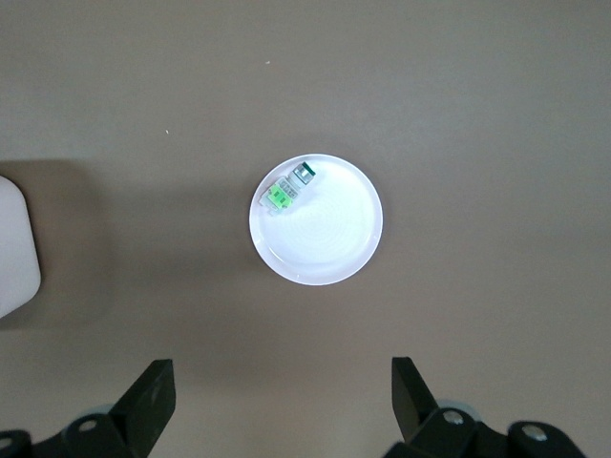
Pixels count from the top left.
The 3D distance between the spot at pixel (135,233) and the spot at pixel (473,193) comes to 48.8 centimetres.
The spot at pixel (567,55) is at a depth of 47.5 centimetres.
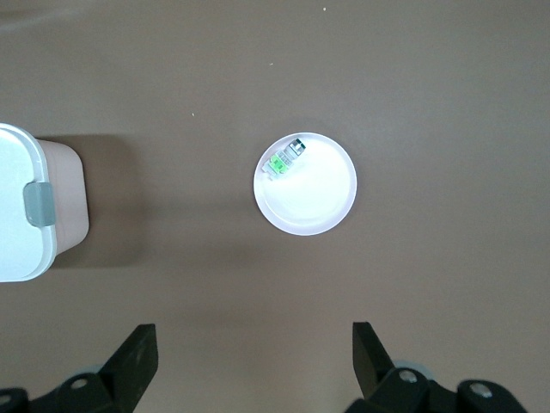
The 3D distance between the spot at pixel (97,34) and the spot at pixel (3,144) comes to 26.2 centimetres.
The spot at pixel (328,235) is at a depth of 62.4 centimetres.
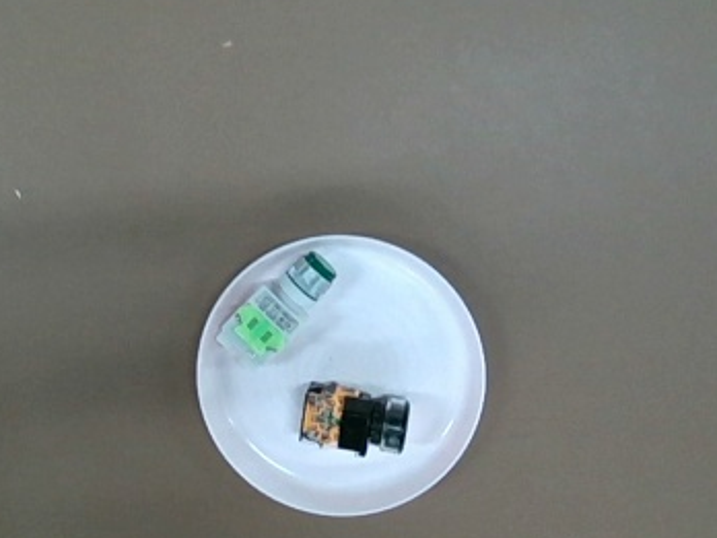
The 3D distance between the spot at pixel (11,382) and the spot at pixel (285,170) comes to 23.5 centimetres.
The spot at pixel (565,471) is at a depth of 52.9 centimetres.
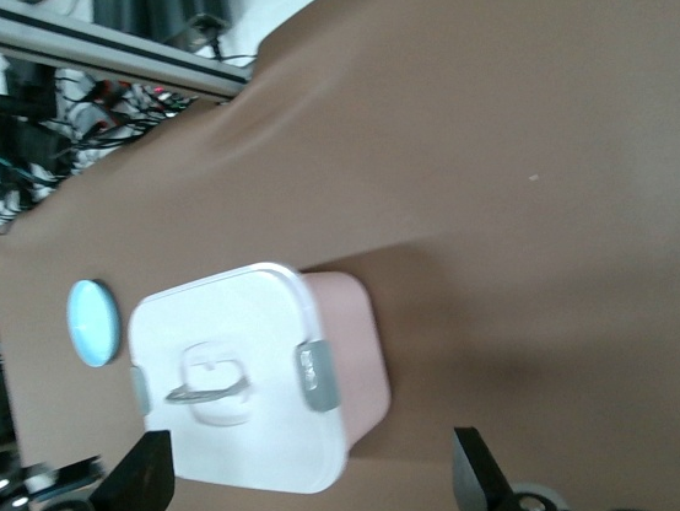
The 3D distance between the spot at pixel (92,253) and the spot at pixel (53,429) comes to 54.1 centimetres.
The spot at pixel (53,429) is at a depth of 121.1 centimetres.
